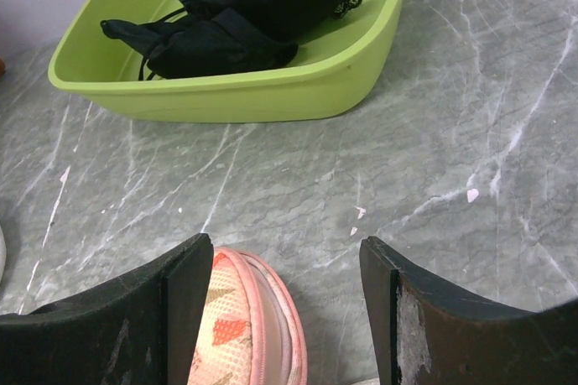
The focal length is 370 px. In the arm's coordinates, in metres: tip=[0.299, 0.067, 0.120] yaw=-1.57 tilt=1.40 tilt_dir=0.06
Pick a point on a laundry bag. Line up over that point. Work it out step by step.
Laundry bag: at (249, 362)
Going straight down, the gripper lands at: (345, 308)
Error right in the image ≈ -0.036 m
Error up in the image ≈ -0.039 m
Image right, in the arm's axes = (cos(yaw), sin(yaw)) = (cos(-1.57), sin(-1.57)) = (0.001, -1.000)
Image up, in the arm's axes = (-sin(yaw), cos(yaw)) = (1.000, 0.001)
Move = error right × image right + error up × image up = -0.036 × (0.001, -1.000) + (-0.039) × (1.000, 0.001) = (-0.039, 0.036) m
New position = tip + move = (0.299, 0.067) + (-0.039, 0.036) = (0.260, 0.103) m
Length of the move = √((-0.039)² + 0.036²) = 0.053 m
Already lined up (within 0.02 m)? 0.053 ≥ 0.02, so no
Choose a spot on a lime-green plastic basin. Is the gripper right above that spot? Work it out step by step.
Lime-green plastic basin: at (311, 90)
Going straight down, the gripper lands at: (345, 308)
Error right in the image ≈ -0.004 m
Error up in the image ≈ 0.147 m
Image right, in the arm's axes = (cos(yaw), sin(yaw)) = (cos(-1.57), sin(-1.57)) = (0.001, -1.000)
Image up, in the arm's axes = (-sin(yaw), cos(yaw)) = (1.000, 0.001)
Move = error right × image right + error up × image up = -0.004 × (0.001, -1.000) + 0.147 × (1.000, 0.001) = (0.147, 0.004) m
New position = tip + move = (0.299, 0.067) + (0.147, 0.004) = (0.446, 0.071) m
Length of the move = √(0.147² + 0.004²) = 0.147 m
Lined up (within 0.02 m)? 0.147 ≥ 0.02, so no
